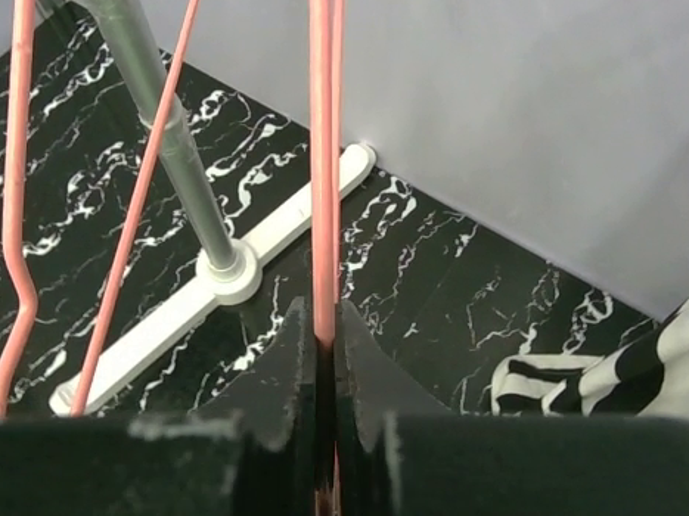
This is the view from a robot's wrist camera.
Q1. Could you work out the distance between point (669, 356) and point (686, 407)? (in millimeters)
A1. About 19 mm.

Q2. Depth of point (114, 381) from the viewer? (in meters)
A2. About 0.491 m.

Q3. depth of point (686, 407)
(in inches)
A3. About 8.6 in.

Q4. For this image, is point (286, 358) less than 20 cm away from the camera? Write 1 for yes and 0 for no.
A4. 1

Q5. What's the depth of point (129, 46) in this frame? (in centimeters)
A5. About 26.2 cm.

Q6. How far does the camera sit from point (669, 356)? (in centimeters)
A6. About 22.3 cm.

